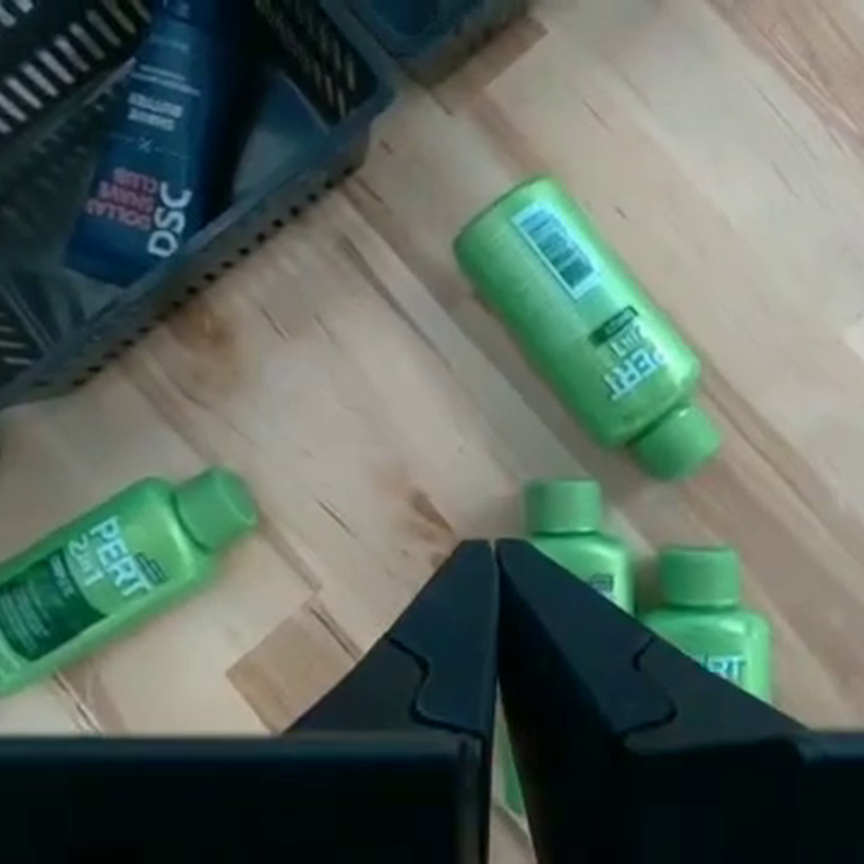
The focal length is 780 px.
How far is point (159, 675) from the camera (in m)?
0.257
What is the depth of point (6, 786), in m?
0.035
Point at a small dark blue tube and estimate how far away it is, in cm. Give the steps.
Position in the image: (159, 190)
Opposite edges: (112, 120), (233, 160)
Apparent span = √((233 - 112)² + (160 - 120)²) = 127 px
Real span ≈ 3.9 cm
Distance = focal length · real span / apparent span = 780 · 3.9 / 127 = 24.0 cm
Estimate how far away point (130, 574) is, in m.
0.235
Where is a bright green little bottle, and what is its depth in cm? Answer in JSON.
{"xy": [718, 632], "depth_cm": 21.7}
